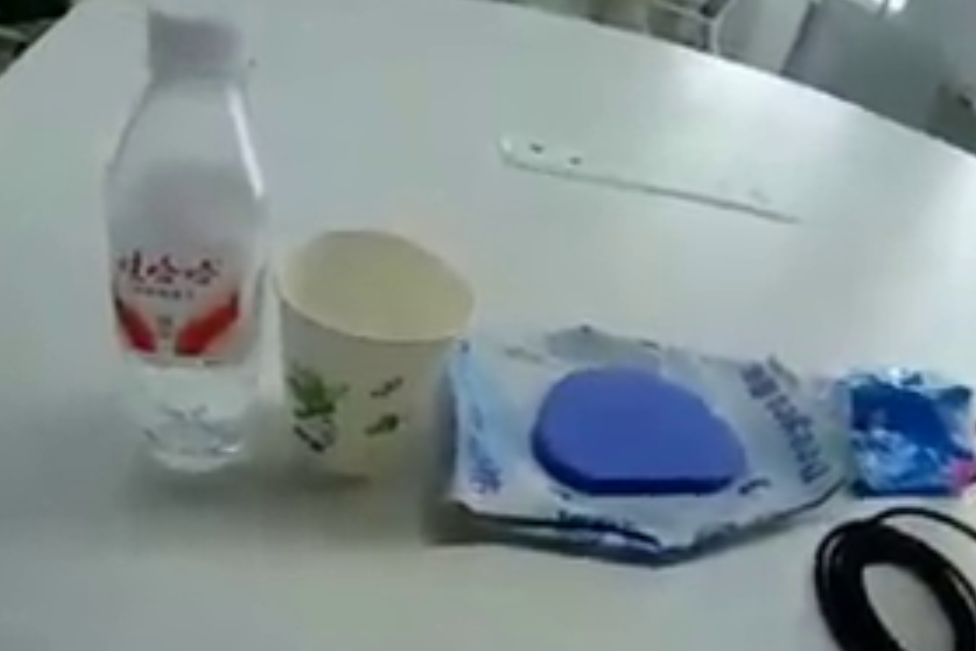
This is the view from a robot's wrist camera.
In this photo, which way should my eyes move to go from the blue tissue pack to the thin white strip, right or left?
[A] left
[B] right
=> A
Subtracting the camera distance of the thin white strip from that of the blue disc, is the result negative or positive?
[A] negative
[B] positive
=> A
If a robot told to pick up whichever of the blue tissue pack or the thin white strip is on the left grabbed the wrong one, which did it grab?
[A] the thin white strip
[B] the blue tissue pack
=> B
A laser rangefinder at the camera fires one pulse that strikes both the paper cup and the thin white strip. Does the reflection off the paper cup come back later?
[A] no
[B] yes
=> A
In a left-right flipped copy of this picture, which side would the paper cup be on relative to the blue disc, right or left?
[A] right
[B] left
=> A
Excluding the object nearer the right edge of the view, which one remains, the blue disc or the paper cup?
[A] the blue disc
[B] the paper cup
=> B
